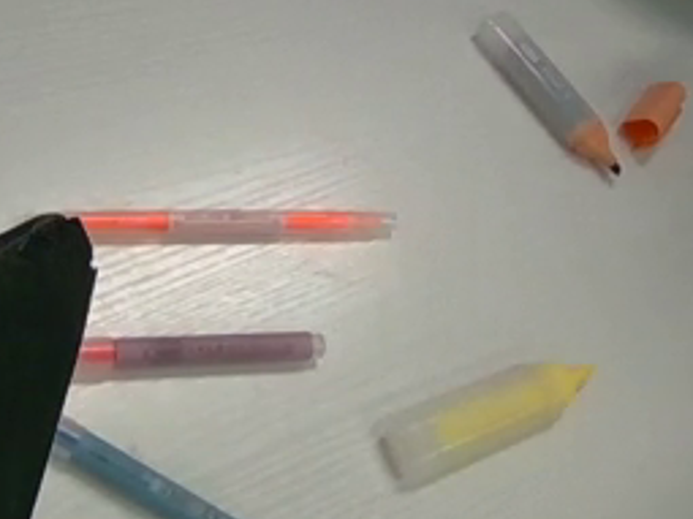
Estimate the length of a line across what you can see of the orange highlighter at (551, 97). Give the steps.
True span ≈ 10.3 cm
Edge pixels: (485, 21), (617, 173)
Span in the image = sqrt((617 - 485)^2 + (173 - 21)^2) = 201 px
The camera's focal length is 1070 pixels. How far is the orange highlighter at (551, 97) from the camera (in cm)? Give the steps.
Distance = focal length * true span / span in the image = 1070 * 10.3 / 201 = 54.8 cm
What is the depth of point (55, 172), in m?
0.412
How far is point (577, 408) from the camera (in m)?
0.461
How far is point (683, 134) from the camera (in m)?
0.581
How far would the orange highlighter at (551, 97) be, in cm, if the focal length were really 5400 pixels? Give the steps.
Distance = focal length * true span / span in the image = 5400 * 10.3 / 201 = 276.7 cm
